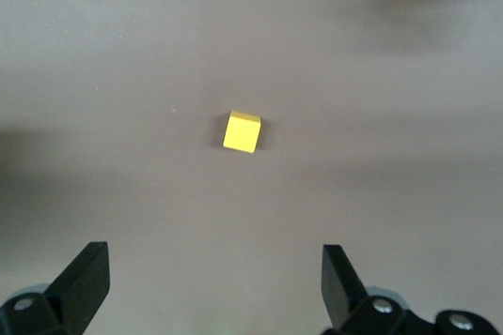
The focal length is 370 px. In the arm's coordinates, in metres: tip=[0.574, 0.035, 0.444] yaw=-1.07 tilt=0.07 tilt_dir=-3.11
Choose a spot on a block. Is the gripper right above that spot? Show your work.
Block: at (243, 127)
Spot straight below the gripper: (242, 108)
Gap right in the image ~ 0.003 m
Gap up in the image ~ -0.022 m
Image right, in the arm's axes = (cos(yaw), sin(yaw)) = (cos(-1.07), sin(-1.07)) = (0.480, -0.877)
Image up, in the arm's axes = (-sin(yaw), cos(yaw)) = (0.877, 0.480)
Move = gap right * image right + gap up * image up = 0.003 * (0.480, -0.877) + (-0.022) * (0.877, 0.480) = (-0.018, -0.013) m
Goal = tip + move = (0.574, 0.035) + (-0.018, -0.013) = (0.556, 0.022) m
Length of the move = sqrt((-0.018)**2 + (-0.013)**2) = 0.022 m
Lined up (within 0.02 m)? 0.022 >= 0.02, so no
